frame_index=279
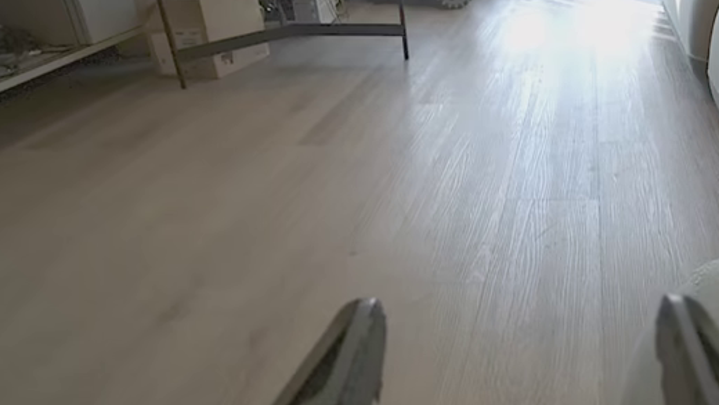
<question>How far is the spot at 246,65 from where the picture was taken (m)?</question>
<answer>The camera is 2.62 metres from the spot at 246,65.</answer>
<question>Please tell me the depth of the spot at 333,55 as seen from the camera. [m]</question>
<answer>That's 2.61 metres.</answer>
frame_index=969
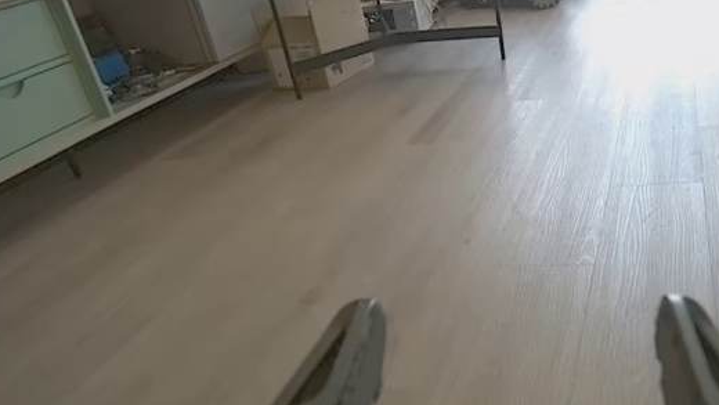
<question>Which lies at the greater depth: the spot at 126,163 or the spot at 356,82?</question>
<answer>The spot at 356,82 is the more distant one.</answer>
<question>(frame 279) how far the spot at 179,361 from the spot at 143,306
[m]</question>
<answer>0.19 metres</answer>
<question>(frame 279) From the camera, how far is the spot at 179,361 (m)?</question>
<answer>1.04 metres.</answer>
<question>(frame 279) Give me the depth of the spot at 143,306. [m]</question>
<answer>Close to 1.20 metres.</answer>
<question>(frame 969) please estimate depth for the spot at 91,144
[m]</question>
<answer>It's about 2.51 metres away.</answer>
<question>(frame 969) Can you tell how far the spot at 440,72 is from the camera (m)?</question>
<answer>About 2.44 metres from the camera.</answer>
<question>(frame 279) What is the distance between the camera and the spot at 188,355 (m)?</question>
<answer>About 1.05 metres.</answer>
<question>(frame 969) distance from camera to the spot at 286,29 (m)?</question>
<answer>Approximately 2.48 metres.</answer>
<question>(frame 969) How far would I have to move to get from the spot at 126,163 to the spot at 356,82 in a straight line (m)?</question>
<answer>About 0.81 metres, straight-line.</answer>
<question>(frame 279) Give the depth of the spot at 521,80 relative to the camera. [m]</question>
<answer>2.03 metres.</answer>
